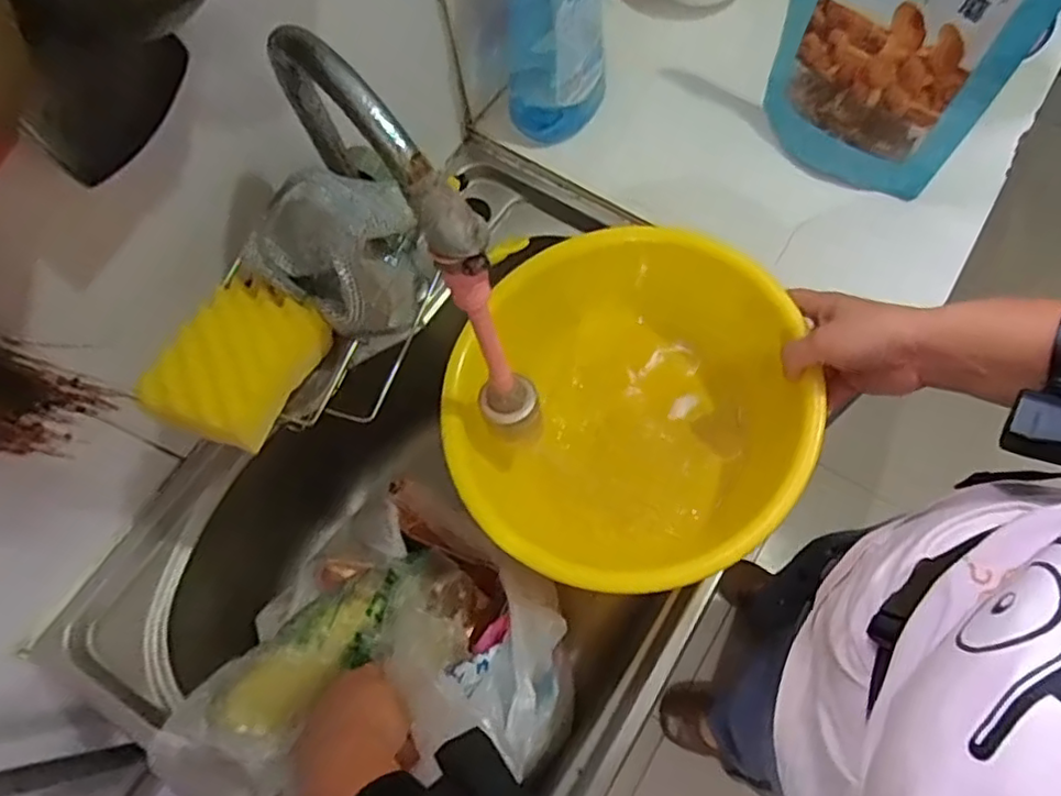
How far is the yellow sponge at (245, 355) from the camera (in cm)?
40.6
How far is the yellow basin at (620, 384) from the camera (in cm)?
53.3
